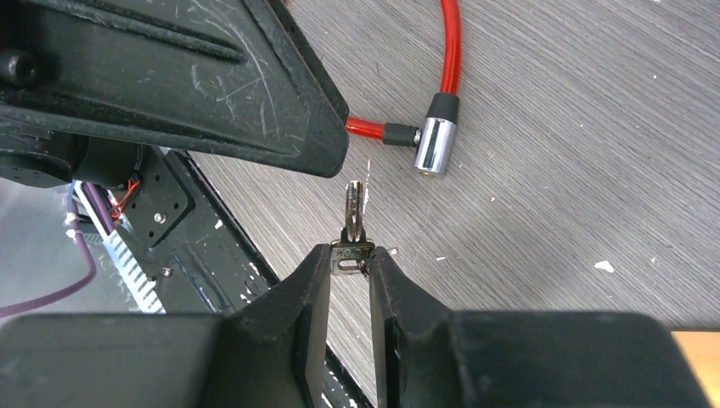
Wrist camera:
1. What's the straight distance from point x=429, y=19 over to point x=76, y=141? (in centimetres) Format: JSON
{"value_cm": 31.5}
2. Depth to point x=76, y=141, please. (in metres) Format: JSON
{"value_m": 0.311}
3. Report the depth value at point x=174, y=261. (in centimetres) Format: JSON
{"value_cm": 35.4}
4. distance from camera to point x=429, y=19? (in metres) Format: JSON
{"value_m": 0.301}
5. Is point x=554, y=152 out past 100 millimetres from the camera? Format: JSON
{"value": true}
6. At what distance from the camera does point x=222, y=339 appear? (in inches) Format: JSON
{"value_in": 1.6}
